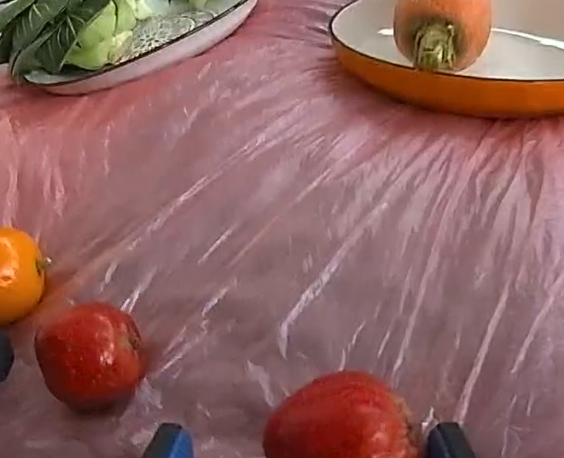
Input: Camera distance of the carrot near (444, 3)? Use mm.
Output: Maybe 221 mm.
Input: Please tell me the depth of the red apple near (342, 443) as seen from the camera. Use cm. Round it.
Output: 10 cm from the camera.
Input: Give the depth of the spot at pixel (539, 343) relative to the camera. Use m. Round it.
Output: Around 0.12 m.
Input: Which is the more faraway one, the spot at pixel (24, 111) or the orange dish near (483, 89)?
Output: The spot at pixel (24, 111), by depth.
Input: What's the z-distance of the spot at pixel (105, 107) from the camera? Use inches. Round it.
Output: It's roughly 11 in from the lens.
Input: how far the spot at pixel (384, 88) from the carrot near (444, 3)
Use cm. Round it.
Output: It comes to 5 cm.
